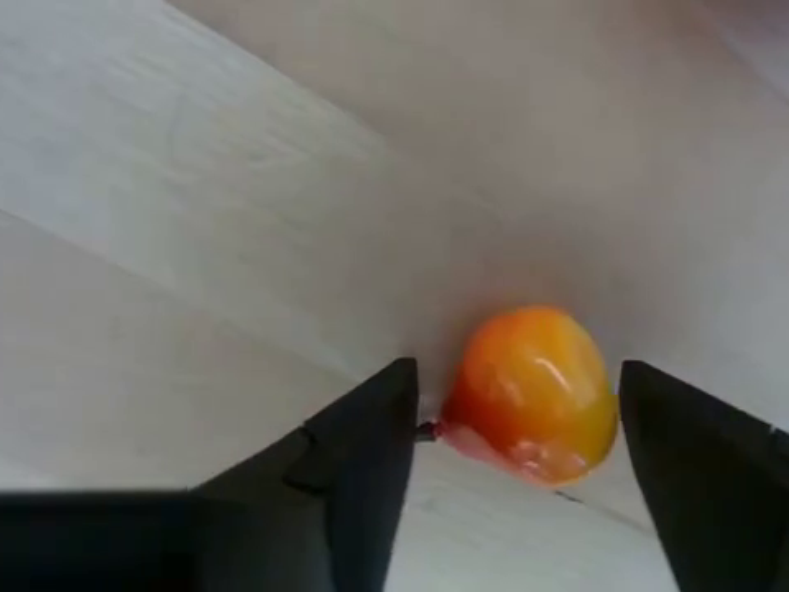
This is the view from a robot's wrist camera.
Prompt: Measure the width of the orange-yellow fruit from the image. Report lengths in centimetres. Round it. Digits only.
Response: 3

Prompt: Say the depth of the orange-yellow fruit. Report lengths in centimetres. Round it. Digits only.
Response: 9

